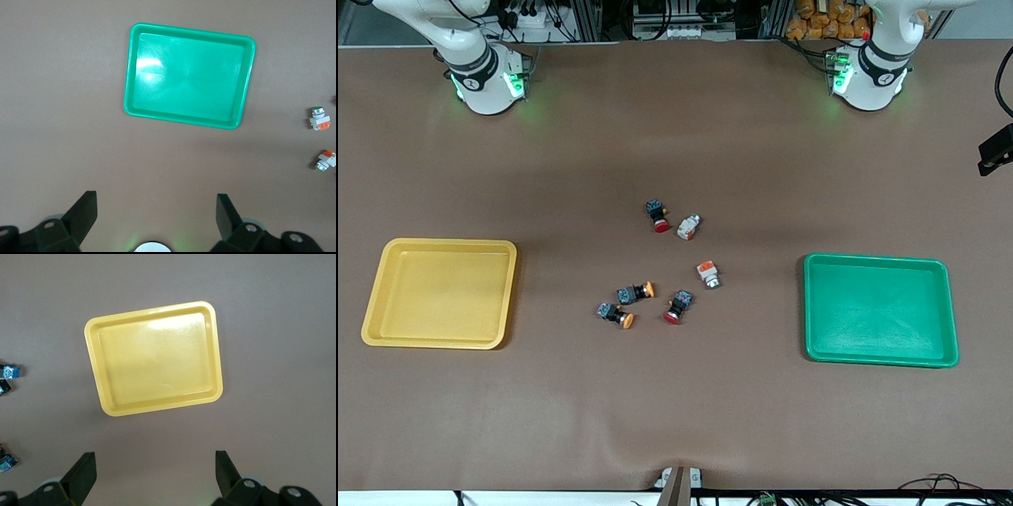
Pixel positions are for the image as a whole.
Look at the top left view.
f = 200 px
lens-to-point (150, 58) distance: 22.6 inches.
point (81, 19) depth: 22.0 inches.
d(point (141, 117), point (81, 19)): 12.4 inches.
